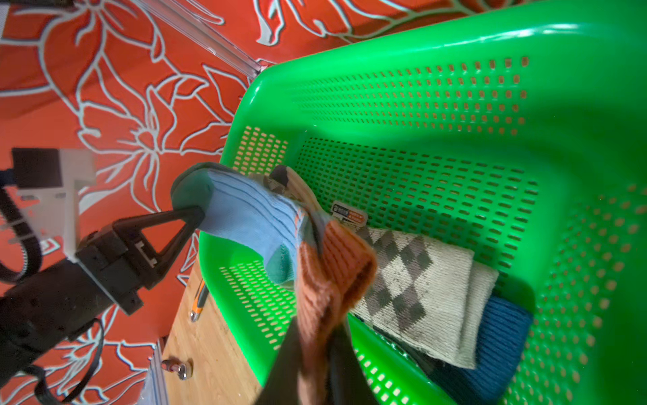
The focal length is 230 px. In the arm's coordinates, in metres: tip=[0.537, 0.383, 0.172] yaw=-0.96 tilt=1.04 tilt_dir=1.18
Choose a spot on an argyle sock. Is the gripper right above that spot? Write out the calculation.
Argyle sock: at (413, 277)
Spot straight below the gripper: (420, 310)
Offset right in the picture: about -0.002 m
Offset up in the picture: about 0.023 m
Picture right, in the arm's axes = (cos(yaw), sin(yaw)) = (cos(-0.96), sin(-0.96)) = (0.574, -0.819)
Picture up, in the arm's axes = (-sin(yaw), cos(yaw)) = (0.819, 0.574)
Move = offset right * picture right + offset up * picture up = -0.002 * (0.574, -0.819) + 0.023 * (0.819, 0.574) = (0.018, 0.015) m
Target = tip + move = (0.537, 0.383) + (0.018, 0.015) = (0.555, 0.398) m
Length of the move = sqrt(0.018^2 + 0.015^2) = 0.023 m
Lined up (within 0.02 m)? 0.023 >= 0.02, so no
